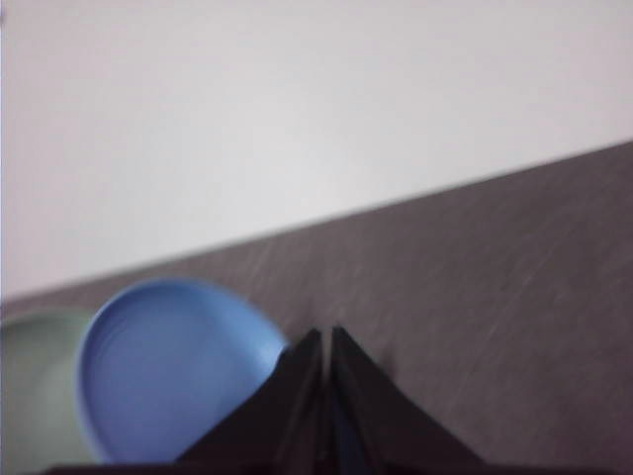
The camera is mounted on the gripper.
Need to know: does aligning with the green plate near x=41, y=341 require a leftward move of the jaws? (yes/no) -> Yes.
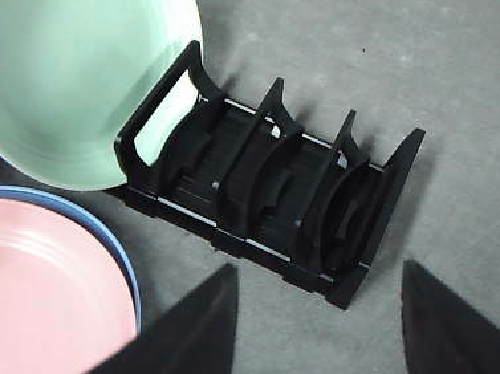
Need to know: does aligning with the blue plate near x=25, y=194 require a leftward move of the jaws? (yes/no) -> Yes.
